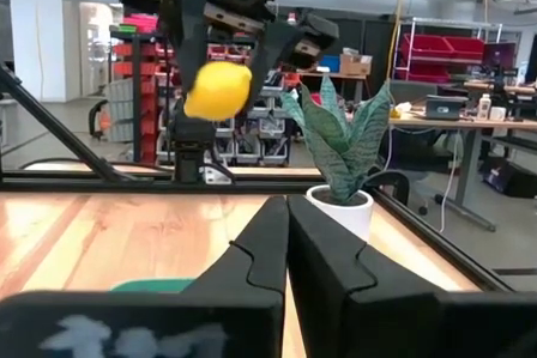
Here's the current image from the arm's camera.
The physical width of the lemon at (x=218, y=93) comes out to 4.0 centimetres.
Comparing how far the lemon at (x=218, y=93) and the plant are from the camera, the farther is the plant.
